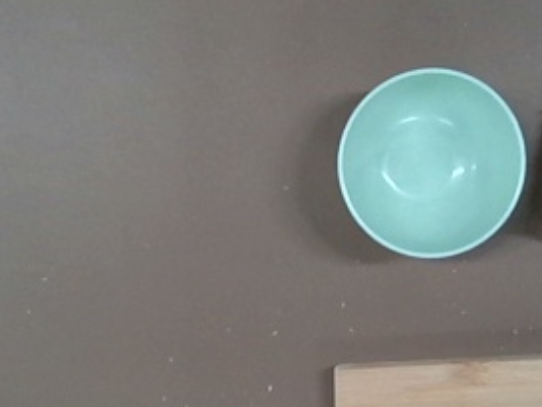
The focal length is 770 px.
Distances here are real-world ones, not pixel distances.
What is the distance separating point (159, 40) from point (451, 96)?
0.669ft

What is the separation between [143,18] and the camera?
1.794 ft

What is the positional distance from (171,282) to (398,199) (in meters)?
0.171

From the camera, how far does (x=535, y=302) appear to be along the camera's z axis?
1.784 feet

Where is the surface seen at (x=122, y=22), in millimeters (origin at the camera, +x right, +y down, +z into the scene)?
(-103, -124, 547)

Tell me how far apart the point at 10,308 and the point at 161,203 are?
13.4cm

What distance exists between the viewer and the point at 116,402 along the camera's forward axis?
0.558 meters

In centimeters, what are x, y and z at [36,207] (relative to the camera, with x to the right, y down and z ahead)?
(-16.6, 0.4, 55.5)

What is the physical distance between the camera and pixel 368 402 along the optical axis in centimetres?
53.7

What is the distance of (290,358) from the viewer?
1.812 feet

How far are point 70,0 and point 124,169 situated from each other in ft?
0.397

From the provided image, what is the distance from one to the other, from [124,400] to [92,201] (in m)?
0.146

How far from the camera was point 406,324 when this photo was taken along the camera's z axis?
1.798 feet

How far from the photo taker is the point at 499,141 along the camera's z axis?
0.498 meters

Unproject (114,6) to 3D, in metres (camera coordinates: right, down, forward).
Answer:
(-0.108, -0.135, 0.547)

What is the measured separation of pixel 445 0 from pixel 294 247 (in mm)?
201

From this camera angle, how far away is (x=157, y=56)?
0.547 m

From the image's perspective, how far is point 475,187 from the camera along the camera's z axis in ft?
1.692
